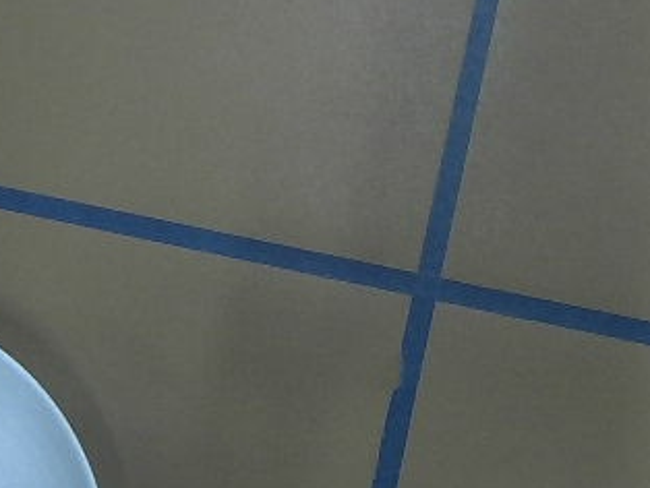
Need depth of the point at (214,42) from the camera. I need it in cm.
~44.3 centimeters.
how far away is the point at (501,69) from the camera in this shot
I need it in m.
~0.439 meters.
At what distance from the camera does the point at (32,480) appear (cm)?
~37.8 centimeters.
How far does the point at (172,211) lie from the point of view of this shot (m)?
~0.419 meters.
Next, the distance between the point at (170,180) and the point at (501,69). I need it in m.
~0.156 meters.
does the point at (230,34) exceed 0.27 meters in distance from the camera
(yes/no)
Yes.
